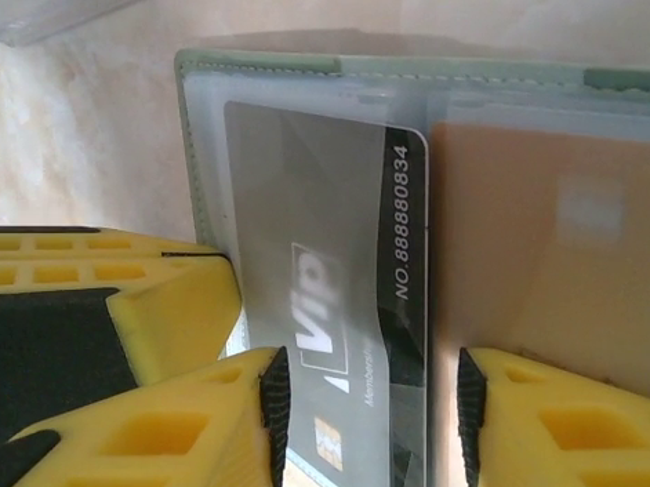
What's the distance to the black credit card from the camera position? around 102 millimetres
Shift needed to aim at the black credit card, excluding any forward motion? 8 millimetres left, then 24 millimetres up
